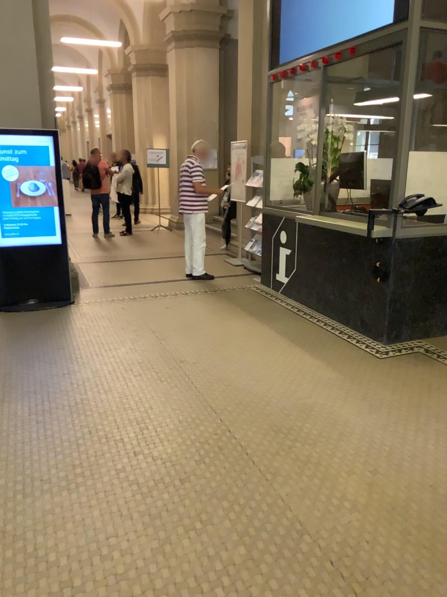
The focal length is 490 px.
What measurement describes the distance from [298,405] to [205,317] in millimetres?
1941

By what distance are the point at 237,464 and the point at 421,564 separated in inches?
37.6

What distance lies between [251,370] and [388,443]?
123cm

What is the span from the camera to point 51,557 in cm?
193

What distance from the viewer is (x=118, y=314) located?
4945mm

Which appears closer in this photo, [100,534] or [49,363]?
[100,534]

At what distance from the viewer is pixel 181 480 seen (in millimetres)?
2404

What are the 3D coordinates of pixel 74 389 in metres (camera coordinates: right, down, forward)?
(-1.02, 0.63, 3.35)

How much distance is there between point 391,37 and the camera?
3.86 m

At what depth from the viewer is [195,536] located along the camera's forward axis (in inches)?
80.4

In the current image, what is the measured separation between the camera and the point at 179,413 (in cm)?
306

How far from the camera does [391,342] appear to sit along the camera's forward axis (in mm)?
4199

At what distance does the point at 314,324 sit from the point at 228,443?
2280 millimetres

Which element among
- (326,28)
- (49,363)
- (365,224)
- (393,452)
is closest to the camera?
(393,452)

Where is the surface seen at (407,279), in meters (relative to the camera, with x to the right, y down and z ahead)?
(1.54, -0.14, 4.14)

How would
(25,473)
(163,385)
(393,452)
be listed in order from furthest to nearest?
(163,385), (393,452), (25,473)

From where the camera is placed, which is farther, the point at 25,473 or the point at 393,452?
the point at 393,452

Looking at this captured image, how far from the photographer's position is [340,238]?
15.3 feet

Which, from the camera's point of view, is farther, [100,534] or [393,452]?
[393,452]

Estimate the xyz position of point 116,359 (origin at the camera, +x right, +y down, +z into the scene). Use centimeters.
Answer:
(-85, 49, 388)

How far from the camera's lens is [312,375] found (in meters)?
3.61

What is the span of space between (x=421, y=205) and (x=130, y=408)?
8.72 feet

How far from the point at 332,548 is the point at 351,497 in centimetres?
35
